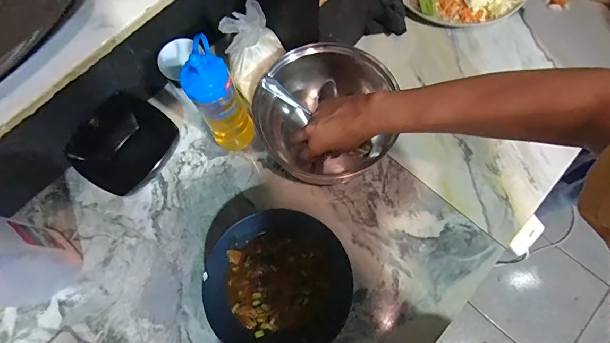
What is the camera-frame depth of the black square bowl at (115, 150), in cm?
55.7
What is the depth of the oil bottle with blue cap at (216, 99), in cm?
49.9
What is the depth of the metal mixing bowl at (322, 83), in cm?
53.9
